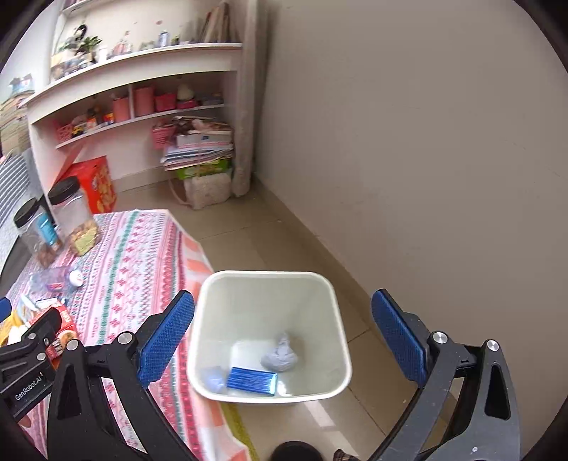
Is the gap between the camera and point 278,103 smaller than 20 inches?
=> no
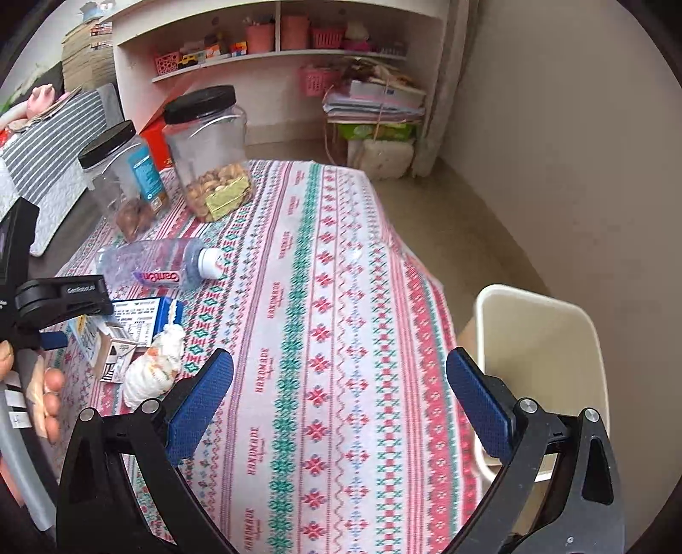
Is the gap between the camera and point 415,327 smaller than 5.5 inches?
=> no
